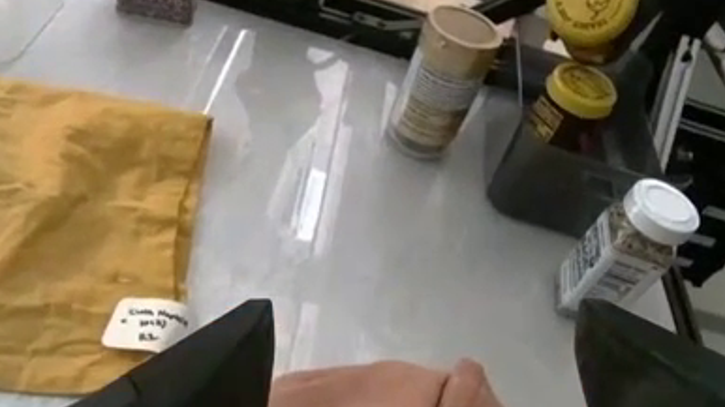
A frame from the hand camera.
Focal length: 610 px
To end up at the tan-lidded jar at <461, 38>, should the yellow-lidded jar at <570, 109> be nudged left or right? -> left
gripper needs to avoid the white-lidded jar at <624, 254> — move left or right? -> left
gripper needs to avoid the lid at <662, 212> — move left or right? -> left
in the picture, is the lid at <662, 212> down or up relative to the tan-lidded jar at <461, 38>? -> down
On screen, must the lid at <662, 212> move down or up to reach the yellow-lidded jar at <570, 109>? -> up
